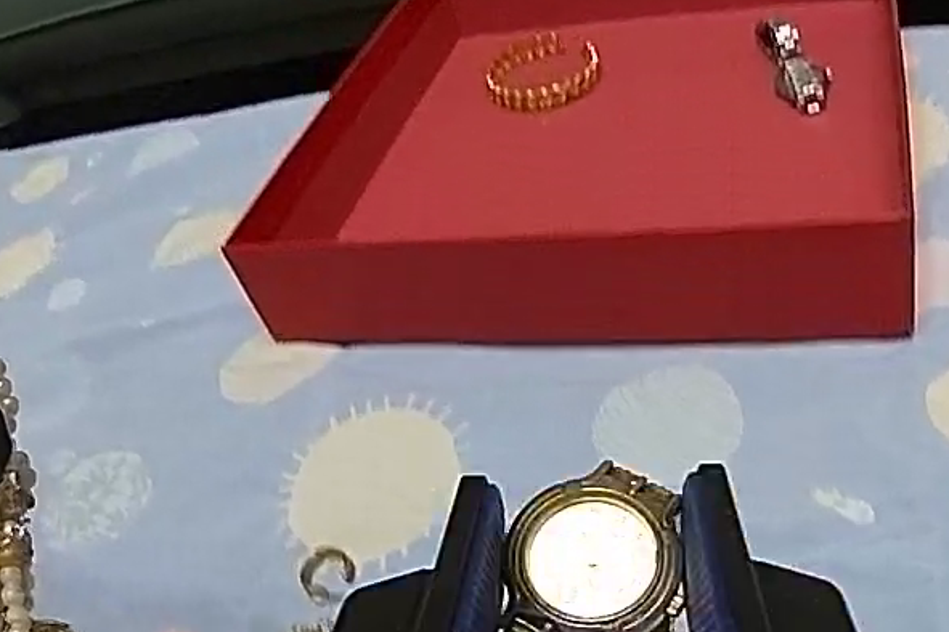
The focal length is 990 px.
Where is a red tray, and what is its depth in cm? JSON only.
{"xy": [768, 241], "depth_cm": 28.7}
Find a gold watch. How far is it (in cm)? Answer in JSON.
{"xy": [590, 552], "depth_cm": 11.4}
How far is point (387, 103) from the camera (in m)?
0.463
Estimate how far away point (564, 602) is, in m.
0.111
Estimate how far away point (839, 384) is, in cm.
29.5
